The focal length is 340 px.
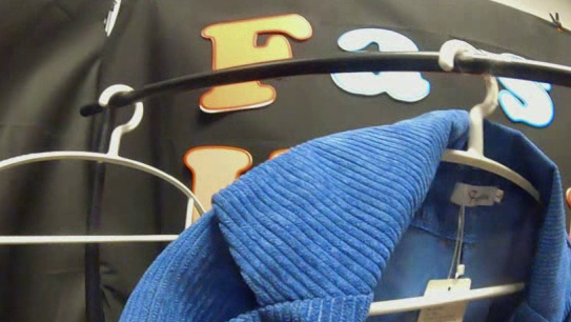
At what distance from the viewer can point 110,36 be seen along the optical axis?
0.896m

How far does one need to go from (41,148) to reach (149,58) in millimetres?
403

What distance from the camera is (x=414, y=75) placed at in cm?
76.3

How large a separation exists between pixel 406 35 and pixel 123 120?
0.753 m

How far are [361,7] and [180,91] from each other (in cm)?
74.5

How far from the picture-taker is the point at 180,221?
799mm

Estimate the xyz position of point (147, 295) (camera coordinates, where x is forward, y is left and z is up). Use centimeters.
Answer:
(11.9, 5.7, -6.1)

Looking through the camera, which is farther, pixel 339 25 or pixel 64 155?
pixel 339 25

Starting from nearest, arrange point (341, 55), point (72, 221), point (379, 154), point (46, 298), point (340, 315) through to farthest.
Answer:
1. point (340, 315)
2. point (379, 154)
3. point (341, 55)
4. point (46, 298)
5. point (72, 221)

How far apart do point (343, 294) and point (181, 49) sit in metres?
0.893

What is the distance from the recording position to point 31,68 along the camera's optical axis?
0.582 metres

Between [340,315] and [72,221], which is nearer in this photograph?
[340,315]

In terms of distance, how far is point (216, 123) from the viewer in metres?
0.761

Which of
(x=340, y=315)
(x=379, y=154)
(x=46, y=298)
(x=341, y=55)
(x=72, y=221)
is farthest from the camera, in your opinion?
(x=72, y=221)

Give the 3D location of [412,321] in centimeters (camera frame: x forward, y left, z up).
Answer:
(17.1, -8.0, -10.5)

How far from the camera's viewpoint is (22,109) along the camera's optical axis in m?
0.559

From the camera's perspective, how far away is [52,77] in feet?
2.165

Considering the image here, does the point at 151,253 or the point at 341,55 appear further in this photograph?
the point at 151,253

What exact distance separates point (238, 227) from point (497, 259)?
196 mm

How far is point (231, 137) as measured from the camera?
748 millimetres

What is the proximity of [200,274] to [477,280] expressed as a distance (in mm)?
186

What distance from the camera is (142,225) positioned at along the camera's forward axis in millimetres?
789

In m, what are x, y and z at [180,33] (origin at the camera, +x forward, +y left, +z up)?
(0.861, 0.279, 0.426)
